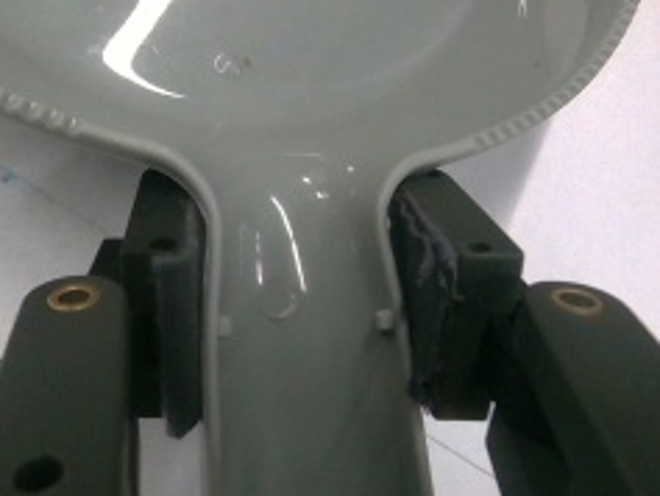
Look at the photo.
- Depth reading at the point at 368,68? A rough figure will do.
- 128 mm.
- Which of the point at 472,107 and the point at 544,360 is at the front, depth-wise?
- The point at 544,360.
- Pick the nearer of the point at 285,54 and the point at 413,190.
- The point at 413,190.
